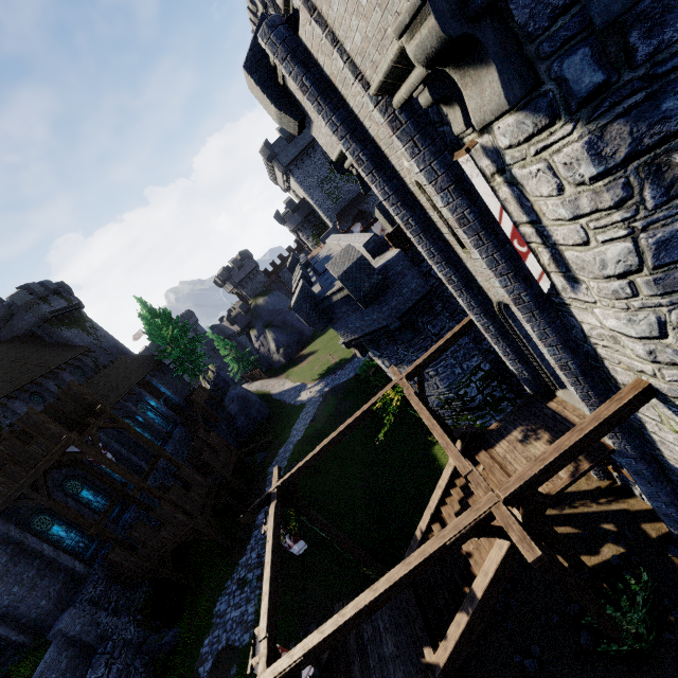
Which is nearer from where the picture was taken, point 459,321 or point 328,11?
point 328,11

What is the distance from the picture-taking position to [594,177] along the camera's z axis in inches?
158

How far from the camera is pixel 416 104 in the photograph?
5.30 metres

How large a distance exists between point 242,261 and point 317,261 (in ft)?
83.1

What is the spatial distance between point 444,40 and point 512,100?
36.2 inches

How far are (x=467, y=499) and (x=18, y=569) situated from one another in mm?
22841

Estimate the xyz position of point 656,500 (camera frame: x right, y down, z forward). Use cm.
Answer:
(816, 416, 872)

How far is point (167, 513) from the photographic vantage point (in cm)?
1897

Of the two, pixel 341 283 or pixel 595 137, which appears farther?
pixel 341 283

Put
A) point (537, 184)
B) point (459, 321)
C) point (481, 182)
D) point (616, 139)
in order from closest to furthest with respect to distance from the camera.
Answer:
point (616, 139)
point (537, 184)
point (481, 182)
point (459, 321)

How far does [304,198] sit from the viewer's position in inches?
1916

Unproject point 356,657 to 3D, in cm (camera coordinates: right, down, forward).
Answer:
(59, 1074, 1144)

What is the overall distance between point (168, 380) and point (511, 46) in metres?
43.0

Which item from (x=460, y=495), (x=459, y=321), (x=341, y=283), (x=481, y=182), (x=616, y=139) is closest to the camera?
(x=616, y=139)

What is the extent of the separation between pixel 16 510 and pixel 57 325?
77.4ft

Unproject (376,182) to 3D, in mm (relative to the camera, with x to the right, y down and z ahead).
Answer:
(928, -3857, 8367)

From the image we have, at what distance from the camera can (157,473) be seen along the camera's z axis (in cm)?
2830

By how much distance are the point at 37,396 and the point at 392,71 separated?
1456 inches

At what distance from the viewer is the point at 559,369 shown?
7242 mm

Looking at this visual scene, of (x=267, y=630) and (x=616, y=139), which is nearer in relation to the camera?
(x=616, y=139)

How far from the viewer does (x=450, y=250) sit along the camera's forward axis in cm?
904

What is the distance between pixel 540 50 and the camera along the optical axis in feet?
11.4

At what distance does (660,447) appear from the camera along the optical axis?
7539mm
